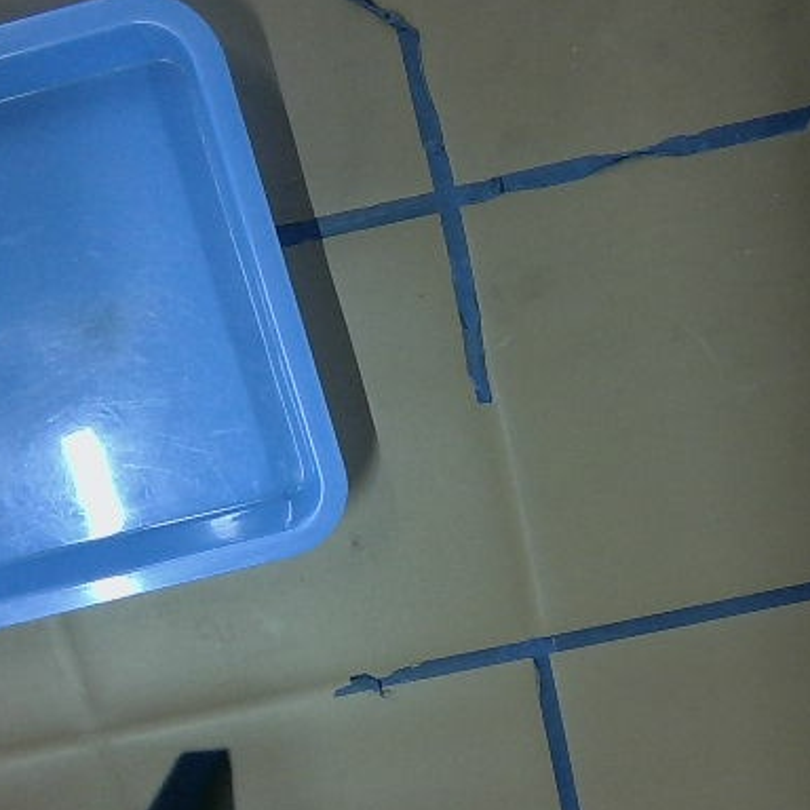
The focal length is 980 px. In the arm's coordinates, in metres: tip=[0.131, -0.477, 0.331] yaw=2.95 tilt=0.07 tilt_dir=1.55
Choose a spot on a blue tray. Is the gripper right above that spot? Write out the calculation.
Blue tray: at (49, 397)
Going straight down, the gripper lands at: (470, 409)
Offset right in the image ≈ -0.209 m
Offset up in the image ≈ 0.011 m
Image right, in the arm's axes = (cos(yaw), sin(yaw)) = (cos(2.95), sin(2.95)) = (-0.982, 0.190)
Image up, in the arm's axes = (-sin(yaw), cos(yaw)) = (-0.190, -0.982)
Move = offset right × image right + offset up × image up = -0.209 × (-0.982, 0.190) + 0.011 × (-0.190, -0.982) = (0.203, -0.051) m
New position = tip + move = (0.131, -0.477) + (0.203, -0.051) = (0.334, -0.528) m
Length of the move = √(0.203² + (-0.051)²) = 0.209 m
Lined up (within 0.02 m)? 0.209 ≥ 0.02, so no
